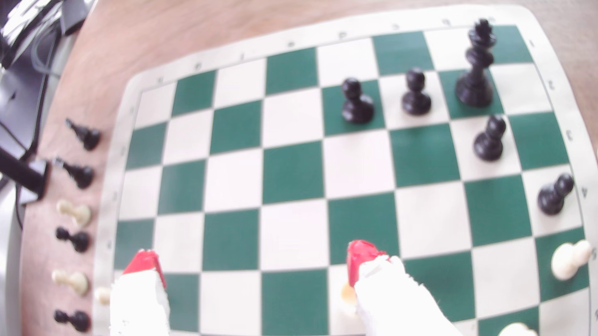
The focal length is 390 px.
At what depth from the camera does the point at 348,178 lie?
0.212 meters

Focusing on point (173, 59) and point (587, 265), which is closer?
point (587, 265)

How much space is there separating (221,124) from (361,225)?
0.115 m

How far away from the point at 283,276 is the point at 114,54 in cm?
28.5

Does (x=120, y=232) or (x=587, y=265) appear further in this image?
(x=120, y=232)

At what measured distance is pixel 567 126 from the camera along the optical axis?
191 millimetres

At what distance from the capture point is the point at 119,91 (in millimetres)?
292

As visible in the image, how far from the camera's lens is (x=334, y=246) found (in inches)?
7.80

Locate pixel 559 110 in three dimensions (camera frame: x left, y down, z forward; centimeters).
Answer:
(-15.9, -4.3, 19.6)

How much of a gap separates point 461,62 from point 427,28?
3.8 centimetres

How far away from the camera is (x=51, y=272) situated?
0.778 feet

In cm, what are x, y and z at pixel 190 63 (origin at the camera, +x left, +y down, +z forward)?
(9.8, -9.0, 28.0)

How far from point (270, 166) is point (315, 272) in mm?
69

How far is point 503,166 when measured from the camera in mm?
193

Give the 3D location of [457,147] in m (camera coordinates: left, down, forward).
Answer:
(-0.081, -0.016, 0.204)

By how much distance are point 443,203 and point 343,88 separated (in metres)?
0.082

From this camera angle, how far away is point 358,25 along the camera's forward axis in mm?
258

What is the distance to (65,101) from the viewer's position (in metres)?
0.315

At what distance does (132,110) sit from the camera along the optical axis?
0.276 meters

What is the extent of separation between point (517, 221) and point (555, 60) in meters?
0.130

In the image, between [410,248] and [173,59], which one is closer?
[410,248]
